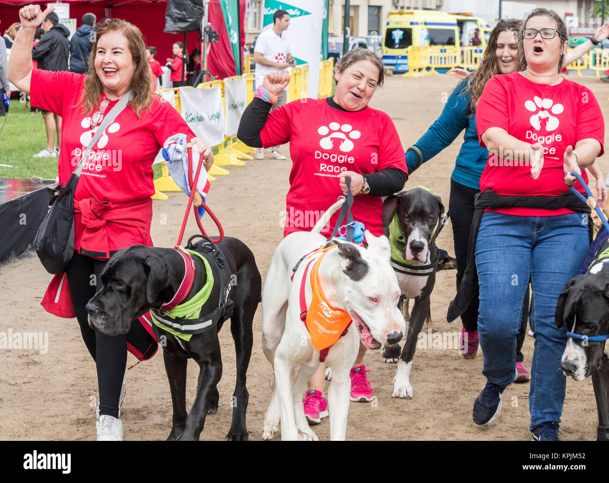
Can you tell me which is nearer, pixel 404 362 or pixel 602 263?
pixel 602 263

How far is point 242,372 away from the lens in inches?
154

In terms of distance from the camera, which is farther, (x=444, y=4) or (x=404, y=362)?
(x=444, y=4)

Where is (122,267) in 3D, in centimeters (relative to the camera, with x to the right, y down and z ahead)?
(-79, 11, 313)

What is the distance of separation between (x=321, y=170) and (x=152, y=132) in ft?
3.08

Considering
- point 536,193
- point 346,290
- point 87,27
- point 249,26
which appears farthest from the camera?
point 249,26

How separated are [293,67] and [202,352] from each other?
12497 millimetres

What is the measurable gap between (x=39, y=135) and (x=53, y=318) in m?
9.48

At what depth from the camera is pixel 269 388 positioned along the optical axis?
4.72 m

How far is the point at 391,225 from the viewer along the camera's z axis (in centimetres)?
464

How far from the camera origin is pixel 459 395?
183 inches

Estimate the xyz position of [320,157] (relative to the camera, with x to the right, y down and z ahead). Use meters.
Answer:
(0.09, -0.46, 3.94)

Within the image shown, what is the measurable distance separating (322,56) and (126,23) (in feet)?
74.0

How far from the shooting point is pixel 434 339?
5688 mm

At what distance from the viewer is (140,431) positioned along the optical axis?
4.00 m

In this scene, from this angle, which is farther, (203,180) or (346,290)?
(203,180)

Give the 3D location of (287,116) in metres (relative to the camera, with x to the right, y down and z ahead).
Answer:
(-0.09, -0.71, 4.08)

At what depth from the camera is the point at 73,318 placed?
598 centimetres

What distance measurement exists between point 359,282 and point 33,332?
11.5 feet

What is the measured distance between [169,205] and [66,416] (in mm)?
5790

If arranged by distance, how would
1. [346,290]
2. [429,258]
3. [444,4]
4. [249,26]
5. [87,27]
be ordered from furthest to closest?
[444,4]
[249,26]
[87,27]
[429,258]
[346,290]

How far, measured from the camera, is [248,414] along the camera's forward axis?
14.1 feet

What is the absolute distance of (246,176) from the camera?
12055 mm
